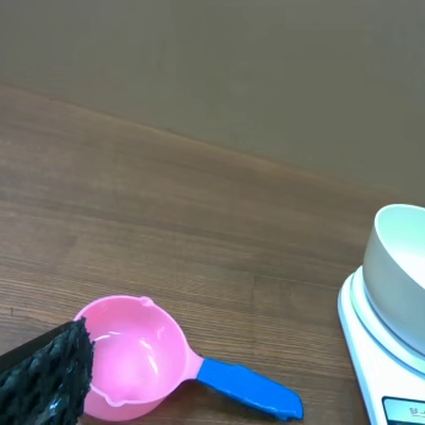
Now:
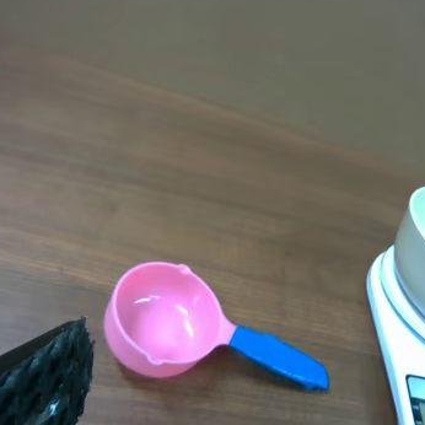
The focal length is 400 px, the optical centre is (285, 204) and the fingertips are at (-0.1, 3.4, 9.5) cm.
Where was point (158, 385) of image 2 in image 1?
out of view
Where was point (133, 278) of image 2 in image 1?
[91, 314]
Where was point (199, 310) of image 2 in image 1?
[164, 344]
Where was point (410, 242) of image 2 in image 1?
[378, 261]
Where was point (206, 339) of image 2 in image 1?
[172, 375]
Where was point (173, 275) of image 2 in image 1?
[135, 309]
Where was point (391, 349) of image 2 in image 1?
[365, 371]
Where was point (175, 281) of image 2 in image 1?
[137, 315]
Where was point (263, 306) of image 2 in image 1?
[232, 335]
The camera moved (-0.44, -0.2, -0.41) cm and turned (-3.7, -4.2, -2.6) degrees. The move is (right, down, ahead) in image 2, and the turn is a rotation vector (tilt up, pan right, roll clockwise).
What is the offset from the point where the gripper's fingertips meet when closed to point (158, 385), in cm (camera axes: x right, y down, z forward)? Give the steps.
Same point in image 1: out of view, so can't triangulate
Depth by eye ~ 25.0 cm
Right of the camera = (x - centre x) * depth / focal length = (158 - 285) * 25.0 / 400 = -7.9 cm
Down from the camera = (y - centre y) * depth / focal length = (385 - 204) * 25.0 / 400 = 11.3 cm
From the fingertips = (right, down, depth) - fingertips = (-7.9, 11.3, 25.0) - (-0.1, 3.4, 9.5) = (-7.8, 7.9, 15.5) cm
Between the fingers? no
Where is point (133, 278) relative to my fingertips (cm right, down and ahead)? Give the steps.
Same point in image 1: (91, 314)
Lens distortion: small
With the camera's turn undone = (91, 314) rotated by (3.7, 4.2, 2.6) degrees = (125, 276)
Disparity in x = 125 - 133 = -8 px, too small to triangulate
Depth by eye ~ 25.8 cm
Right of the camera = (x - centre x) * depth / focal length = (133 - 285) * 25.8 / 400 = -9.8 cm
Down from the camera = (y - centre y) * depth / focal length = (278 - 204) * 25.8 / 400 = 4.8 cm
From the fingertips = (right, down, depth) - fingertips = (-9.8, 4.8, 25.8) - (-0.1, 3.4, 9.5) = (-9.7, 1.4, 16.3) cm
Between the fingers? no
